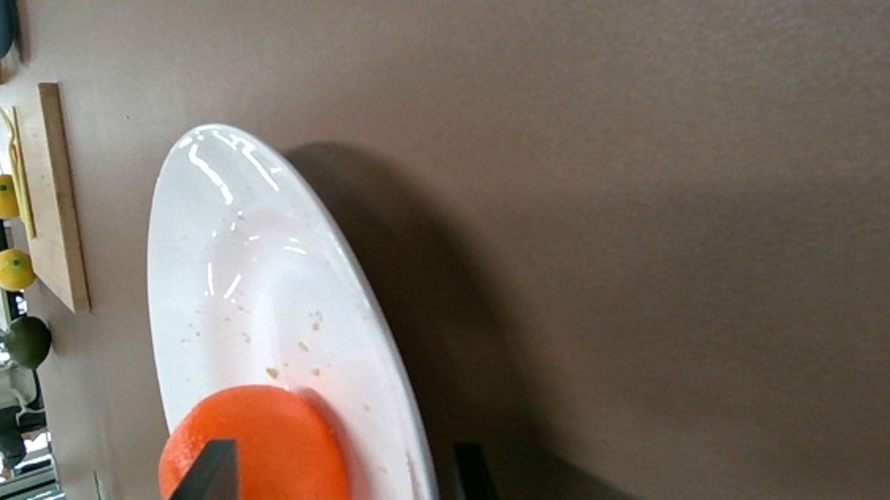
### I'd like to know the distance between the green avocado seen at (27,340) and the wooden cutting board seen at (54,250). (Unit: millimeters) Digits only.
397

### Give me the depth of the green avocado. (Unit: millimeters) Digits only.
997

